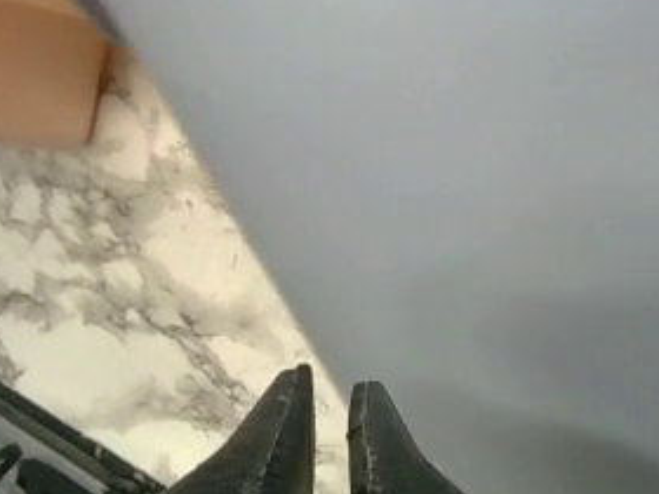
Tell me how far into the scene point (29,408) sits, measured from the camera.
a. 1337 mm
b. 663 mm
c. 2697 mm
b

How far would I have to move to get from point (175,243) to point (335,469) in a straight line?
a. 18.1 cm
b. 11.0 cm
a

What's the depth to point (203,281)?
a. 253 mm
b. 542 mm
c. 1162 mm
b

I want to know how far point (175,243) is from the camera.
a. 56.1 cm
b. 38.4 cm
a

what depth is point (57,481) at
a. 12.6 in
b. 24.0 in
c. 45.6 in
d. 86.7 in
b

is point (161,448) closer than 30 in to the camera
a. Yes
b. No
a

